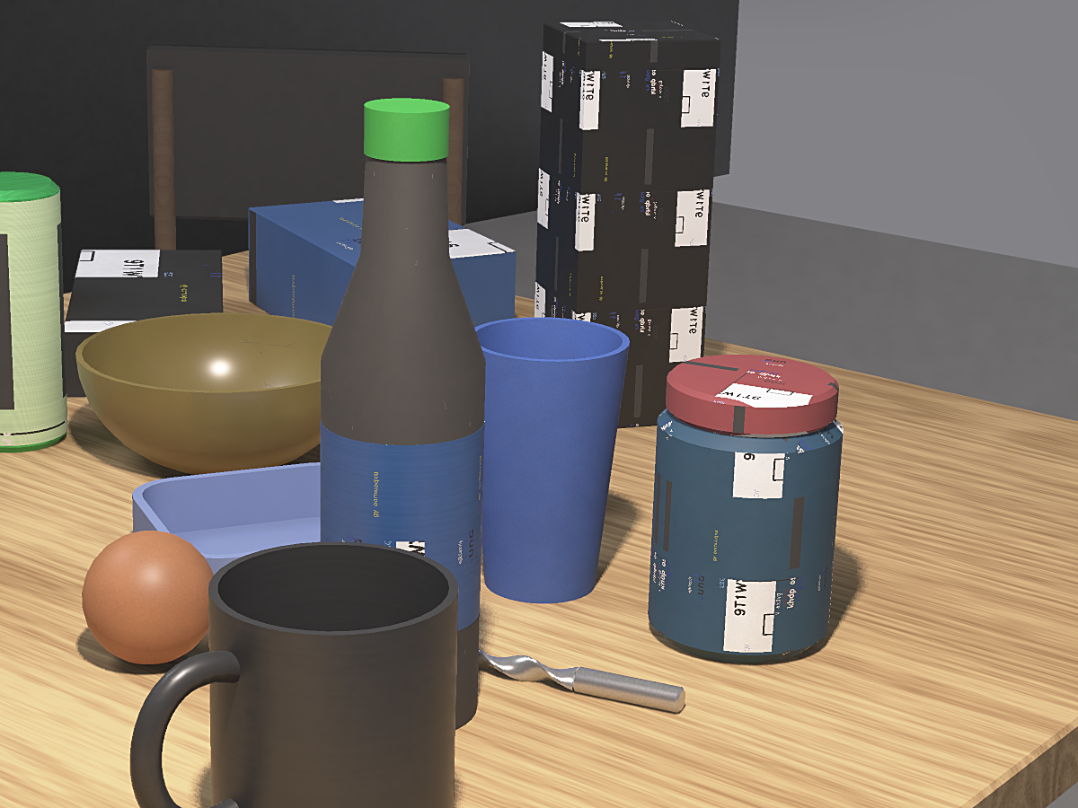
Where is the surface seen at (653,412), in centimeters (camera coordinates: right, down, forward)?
(6.1, 0.5, 120.1)

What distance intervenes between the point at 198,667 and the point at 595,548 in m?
0.30

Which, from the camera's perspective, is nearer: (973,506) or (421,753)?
(421,753)

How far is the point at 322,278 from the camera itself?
4.317ft

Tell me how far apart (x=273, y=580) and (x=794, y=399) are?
9.07 inches

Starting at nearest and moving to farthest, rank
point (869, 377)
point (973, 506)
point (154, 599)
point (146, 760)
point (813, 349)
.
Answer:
1. point (146, 760)
2. point (154, 599)
3. point (973, 506)
4. point (869, 377)
5. point (813, 349)

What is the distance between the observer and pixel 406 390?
79.1 cm

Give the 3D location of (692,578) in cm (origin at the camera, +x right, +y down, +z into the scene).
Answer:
(6.1, 7.0, 90.0)

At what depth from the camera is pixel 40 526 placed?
1.03 meters

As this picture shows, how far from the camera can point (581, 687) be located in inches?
34.30

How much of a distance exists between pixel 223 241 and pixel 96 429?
162.74 inches

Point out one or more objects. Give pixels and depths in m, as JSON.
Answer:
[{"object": "box", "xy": [629, 191], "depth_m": 1.160}, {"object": "cup", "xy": [548, 452], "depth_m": 0.935}]

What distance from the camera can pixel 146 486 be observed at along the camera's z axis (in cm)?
100.5

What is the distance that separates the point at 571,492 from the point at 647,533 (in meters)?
0.11

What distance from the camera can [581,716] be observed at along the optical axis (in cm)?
85.6

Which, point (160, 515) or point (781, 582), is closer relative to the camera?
point (781, 582)

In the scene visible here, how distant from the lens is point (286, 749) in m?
0.71

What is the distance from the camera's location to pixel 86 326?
47.92 inches
